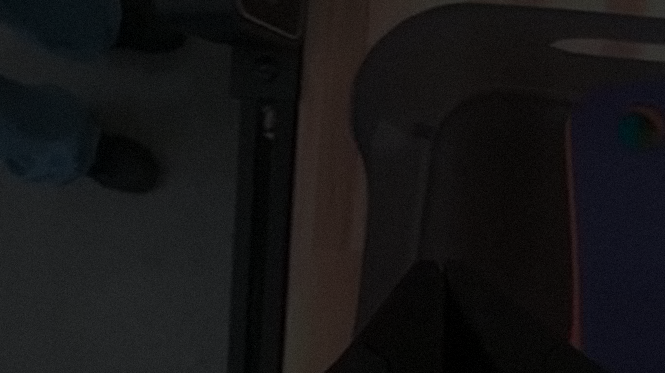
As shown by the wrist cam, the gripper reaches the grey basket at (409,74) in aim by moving up.
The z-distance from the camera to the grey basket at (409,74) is 149 mm.
